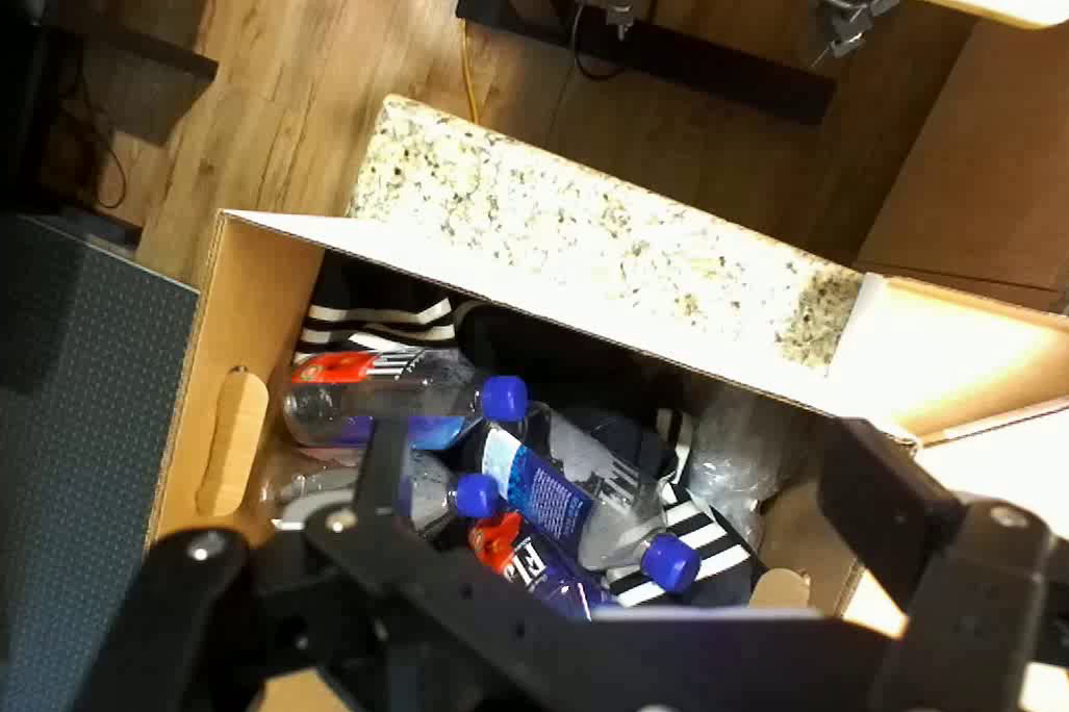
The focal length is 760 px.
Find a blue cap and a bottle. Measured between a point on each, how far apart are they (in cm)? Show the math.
Blue cap: pixel (670, 560), depth ≈ 45.6 cm
Bottle: pixel (421, 383), depth ≈ 51.3 cm
Difference across the image ≈ 18.6 cm
Depth difference = 51.3 − 45.6 = 5.7 cm
Distance = √(difference across the image² + depth difference²) = √(18.6² + 5.7²) = 19.5 cm
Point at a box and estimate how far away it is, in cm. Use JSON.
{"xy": [953, 357], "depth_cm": 59.8}
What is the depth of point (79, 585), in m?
1.98
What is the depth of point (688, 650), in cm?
9.2
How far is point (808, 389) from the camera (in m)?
0.48
